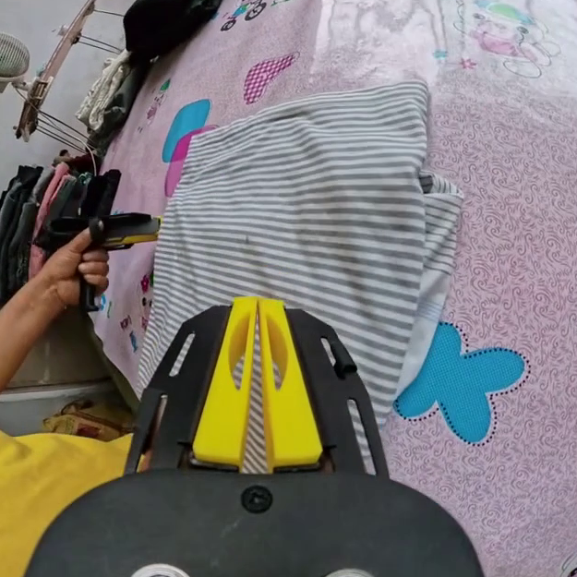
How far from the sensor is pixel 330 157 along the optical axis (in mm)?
220

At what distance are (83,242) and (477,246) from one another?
433 mm

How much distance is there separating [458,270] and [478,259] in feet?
0.063

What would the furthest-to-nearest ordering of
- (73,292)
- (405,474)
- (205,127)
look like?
(205,127)
(73,292)
(405,474)

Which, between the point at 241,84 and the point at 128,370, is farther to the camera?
the point at 128,370

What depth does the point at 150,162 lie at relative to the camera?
0.513 m

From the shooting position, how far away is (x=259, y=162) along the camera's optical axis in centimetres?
27.4

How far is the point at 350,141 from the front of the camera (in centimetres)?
21.1

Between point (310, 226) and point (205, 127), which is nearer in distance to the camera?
point (310, 226)

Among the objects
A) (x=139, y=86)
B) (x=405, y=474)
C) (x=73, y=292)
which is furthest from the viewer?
(x=139, y=86)

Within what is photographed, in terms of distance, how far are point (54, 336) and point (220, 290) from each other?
224.5 cm

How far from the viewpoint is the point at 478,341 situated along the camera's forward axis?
170mm

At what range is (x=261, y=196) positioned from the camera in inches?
10.45

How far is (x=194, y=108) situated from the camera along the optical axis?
0.427 metres

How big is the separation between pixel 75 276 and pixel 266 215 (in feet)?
0.921

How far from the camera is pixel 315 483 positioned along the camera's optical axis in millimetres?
46

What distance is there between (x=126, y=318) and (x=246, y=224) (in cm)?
40.7

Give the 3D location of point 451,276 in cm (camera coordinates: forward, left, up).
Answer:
(18.5, -13.0, 1.0)

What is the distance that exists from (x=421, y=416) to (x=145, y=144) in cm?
77.9

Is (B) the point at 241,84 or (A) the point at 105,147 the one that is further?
(A) the point at 105,147

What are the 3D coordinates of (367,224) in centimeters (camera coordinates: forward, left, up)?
(19.5, -6.2, 4.9)

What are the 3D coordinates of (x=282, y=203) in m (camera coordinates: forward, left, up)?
(0.248, 0.004, 0.083)

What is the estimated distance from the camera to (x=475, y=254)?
0.176 m
